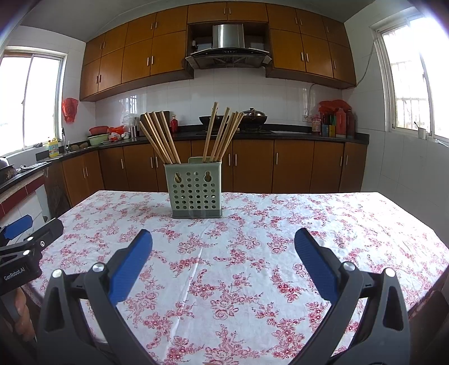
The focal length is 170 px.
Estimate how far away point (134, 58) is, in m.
1.372
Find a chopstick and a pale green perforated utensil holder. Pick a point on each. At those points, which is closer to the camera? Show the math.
Chopstick: at (223, 123), depth ~ 31.4 cm
Pale green perforated utensil holder: at (194, 184), depth ~ 38.6 cm
Compare the depths: 31.4 < 38.6
Closer to the camera: chopstick
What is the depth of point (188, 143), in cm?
148.9
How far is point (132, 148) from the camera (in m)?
1.515
